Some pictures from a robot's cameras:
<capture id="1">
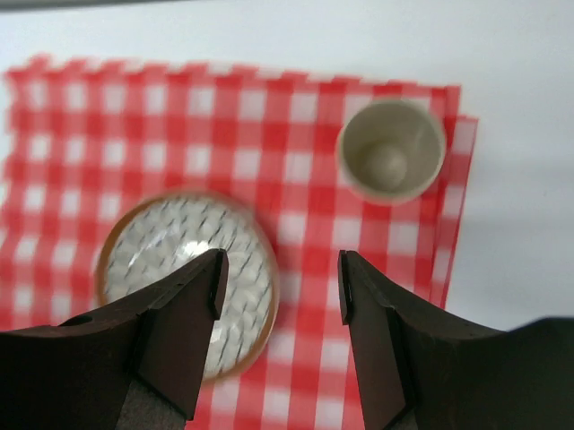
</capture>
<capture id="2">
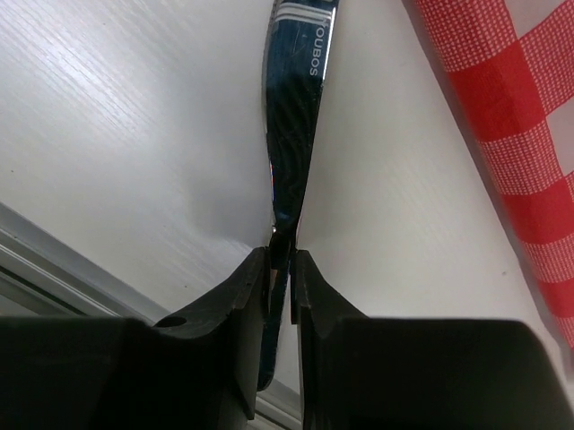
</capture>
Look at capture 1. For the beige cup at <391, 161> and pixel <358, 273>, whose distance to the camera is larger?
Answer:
beige cup at <391, 161>
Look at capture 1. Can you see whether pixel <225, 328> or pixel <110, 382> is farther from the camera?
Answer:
pixel <225, 328>
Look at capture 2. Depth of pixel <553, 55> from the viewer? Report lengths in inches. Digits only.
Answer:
4.2
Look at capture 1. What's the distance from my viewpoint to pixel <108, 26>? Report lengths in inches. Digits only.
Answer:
16.7
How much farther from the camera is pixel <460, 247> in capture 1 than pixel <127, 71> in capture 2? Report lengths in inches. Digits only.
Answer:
9.3
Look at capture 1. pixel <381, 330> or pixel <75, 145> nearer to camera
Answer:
pixel <381, 330>
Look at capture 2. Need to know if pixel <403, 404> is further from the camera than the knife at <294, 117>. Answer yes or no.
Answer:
no
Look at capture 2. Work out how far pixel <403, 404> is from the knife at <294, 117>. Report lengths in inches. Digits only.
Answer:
4.0
